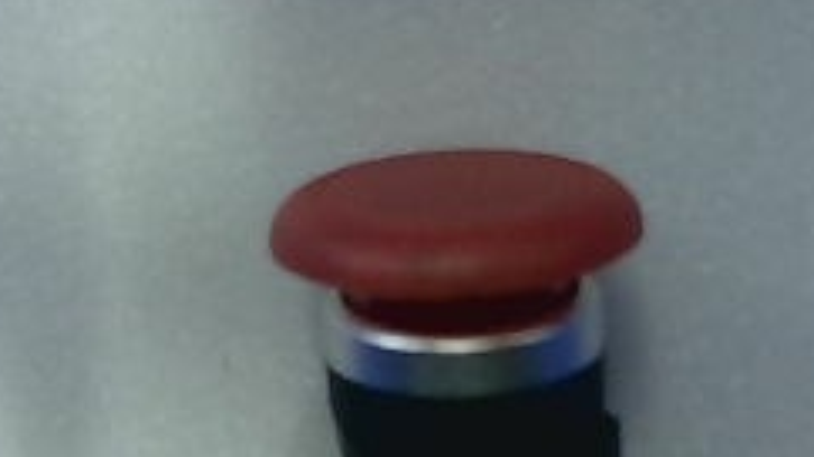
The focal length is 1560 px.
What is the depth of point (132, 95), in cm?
19.1
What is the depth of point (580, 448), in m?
0.170
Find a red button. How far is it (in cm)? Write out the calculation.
Location: (455, 223)
Opposite edges: (273, 234), (640, 227)
Size in pixels = √((640 − 273)² + (234 − 227)²) = 367 px
Actual size ≈ 4.1 cm
Depth = focal length × actual size / size in pixels = 1560 × 4.1 / 367 = 17.4 cm
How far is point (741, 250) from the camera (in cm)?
19.3
